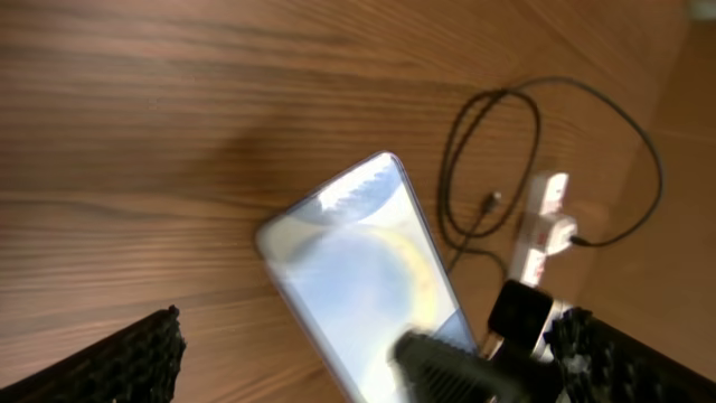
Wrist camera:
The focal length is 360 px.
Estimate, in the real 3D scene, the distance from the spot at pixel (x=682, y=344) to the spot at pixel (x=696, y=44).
My estimate is 57.6 centimeters.
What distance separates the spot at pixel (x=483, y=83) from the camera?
36.5 centimeters or so.
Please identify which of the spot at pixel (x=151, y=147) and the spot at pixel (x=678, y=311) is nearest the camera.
The spot at pixel (x=151, y=147) is closest.
